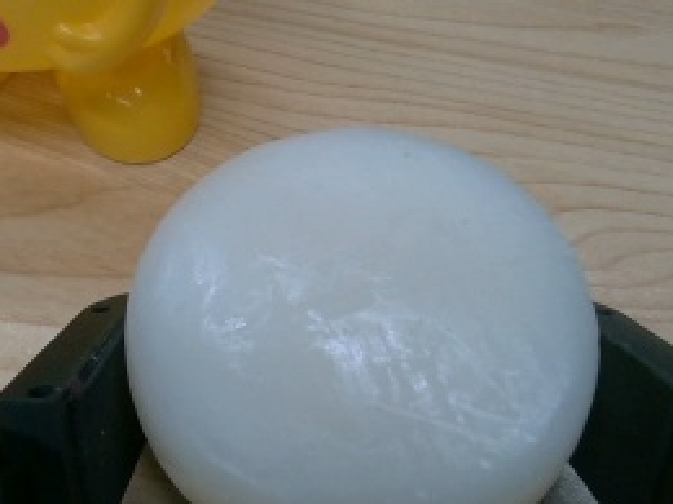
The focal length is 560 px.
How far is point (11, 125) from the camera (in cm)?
13.6
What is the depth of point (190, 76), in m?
0.128
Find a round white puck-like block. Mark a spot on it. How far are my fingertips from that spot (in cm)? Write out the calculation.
Where the fingertips would meet: at (341, 342), depth ≈ 11.2 cm
Round white puck-like block: at (363, 329), depth ≈ 6.5 cm
Forward = object depth - fingertip depth = 6.5 - 11.2 = -4.7 cm
Right of the fingertips ≈ -0.1 cm
Down from the fingertips ≈ -0.4 cm
Total distance = √(forward² + right² + down²) = √((-4.7)² + (-0.1)² + (-0.4)²) = 4.7 cm
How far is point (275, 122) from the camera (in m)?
0.137
